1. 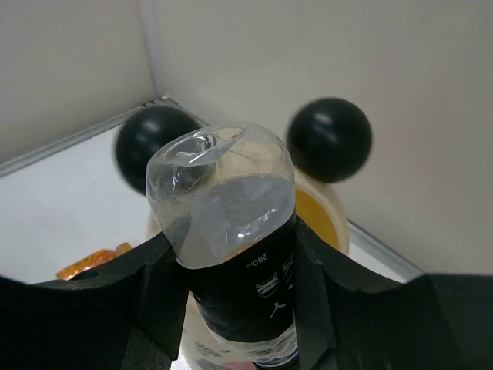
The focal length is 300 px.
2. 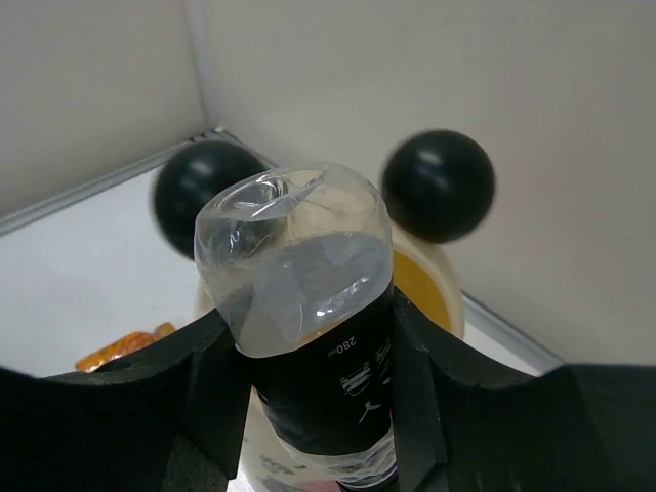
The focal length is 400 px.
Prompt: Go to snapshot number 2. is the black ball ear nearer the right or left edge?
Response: Right.

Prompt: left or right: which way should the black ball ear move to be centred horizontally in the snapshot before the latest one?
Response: Left.

